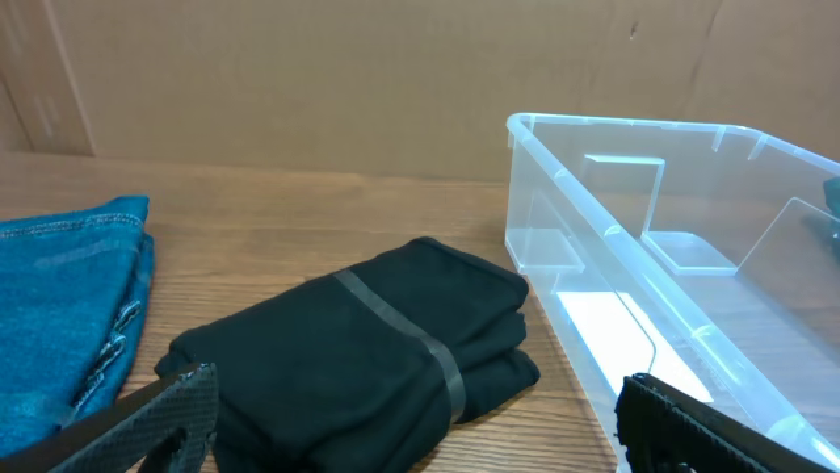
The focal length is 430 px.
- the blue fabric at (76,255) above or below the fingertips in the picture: above
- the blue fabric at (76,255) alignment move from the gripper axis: 26.6 cm to the left, then 8.4 cm down
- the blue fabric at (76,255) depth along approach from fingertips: 21.5 cm
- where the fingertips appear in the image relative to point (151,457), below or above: above
